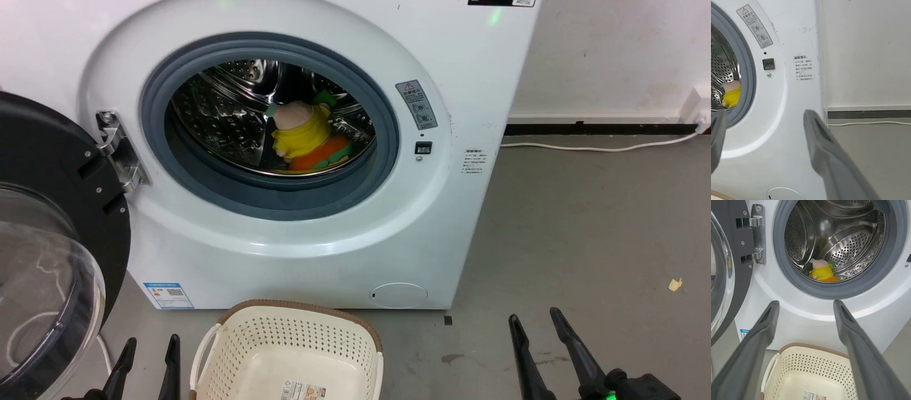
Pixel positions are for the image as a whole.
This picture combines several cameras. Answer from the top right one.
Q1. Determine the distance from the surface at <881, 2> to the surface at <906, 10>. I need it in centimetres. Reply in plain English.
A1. Somewhere around 9 cm.

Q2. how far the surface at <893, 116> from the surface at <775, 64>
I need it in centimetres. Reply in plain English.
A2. Best guess: 77 cm.

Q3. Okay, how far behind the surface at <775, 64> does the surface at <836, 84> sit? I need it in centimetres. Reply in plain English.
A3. Close to 58 cm.

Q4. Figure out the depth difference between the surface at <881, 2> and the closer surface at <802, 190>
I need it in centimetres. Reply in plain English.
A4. The surface at <881, 2> is farther by 27 cm.

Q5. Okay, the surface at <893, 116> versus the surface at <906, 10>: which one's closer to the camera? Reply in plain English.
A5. The surface at <906, 10>, it seems.

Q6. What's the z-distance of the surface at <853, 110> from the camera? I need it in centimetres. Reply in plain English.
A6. Somewhere near 99 cm.

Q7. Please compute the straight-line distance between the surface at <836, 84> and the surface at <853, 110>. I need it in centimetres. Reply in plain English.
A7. Roughly 15 cm in a straight line.

